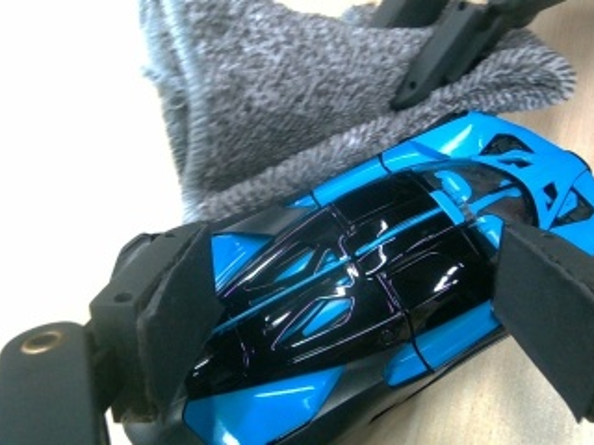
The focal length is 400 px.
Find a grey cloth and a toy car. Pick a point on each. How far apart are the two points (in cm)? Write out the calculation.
Grey cloth: pixel (275, 78), depth ≈ 12.1 cm
Toy car: pixel (355, 267), depth ≈ 9.0 cm
Difference in the image plane ≈ 5.7 cm
Depth difference = 12.1 - 9.0 = 3.1 cm
Total distance = sqrt(difference in the image plane^2 + depth difference^2) = sqrt(5.7^2 + 3.1^2) = 6.5 cm
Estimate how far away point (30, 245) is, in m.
0.145
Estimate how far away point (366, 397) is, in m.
0.084
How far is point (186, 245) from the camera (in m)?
0.080
